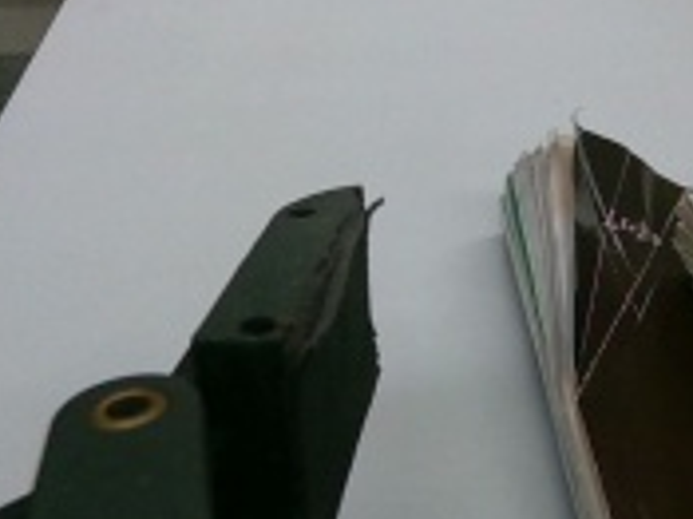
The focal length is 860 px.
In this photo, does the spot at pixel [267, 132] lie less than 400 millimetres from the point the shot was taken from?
Yes.
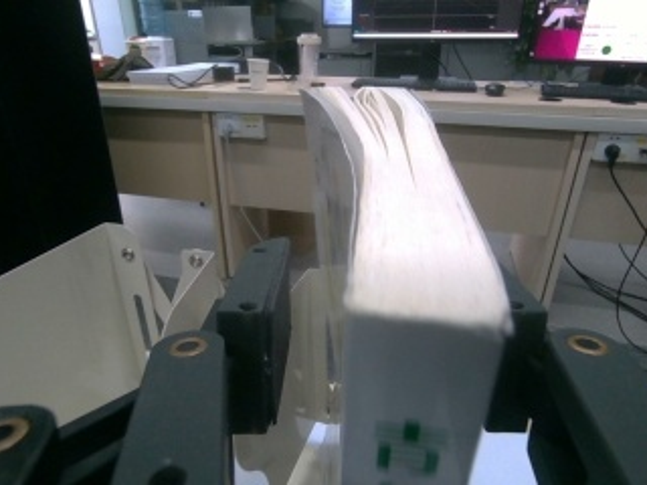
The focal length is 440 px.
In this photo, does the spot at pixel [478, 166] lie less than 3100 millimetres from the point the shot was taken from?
Yes.
